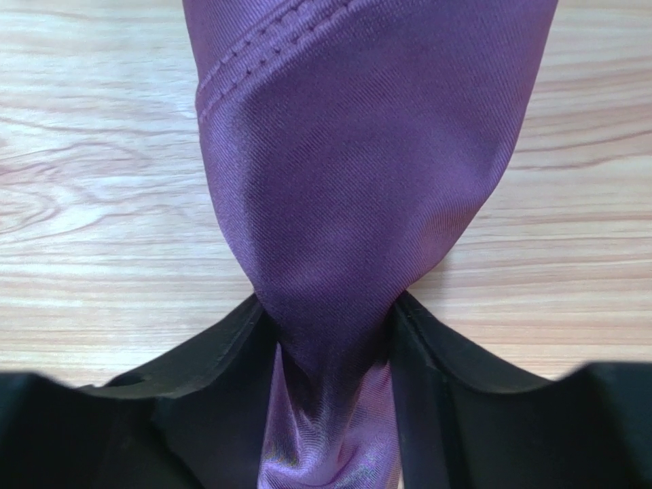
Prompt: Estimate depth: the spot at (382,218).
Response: 0.100 meters

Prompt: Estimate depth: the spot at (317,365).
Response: 0.121 meters

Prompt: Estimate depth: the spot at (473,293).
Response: 0.151 meters

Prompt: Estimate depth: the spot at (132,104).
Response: 0.124 meters

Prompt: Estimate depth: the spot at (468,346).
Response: 0.090 meters

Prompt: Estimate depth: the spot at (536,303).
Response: 0.151 meters

